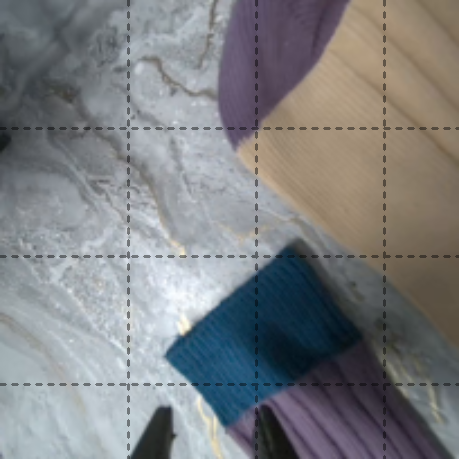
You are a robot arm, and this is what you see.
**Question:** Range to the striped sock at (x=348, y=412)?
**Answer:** 123 millimetres.

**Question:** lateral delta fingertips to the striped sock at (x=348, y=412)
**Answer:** Right by 52 millimetres.

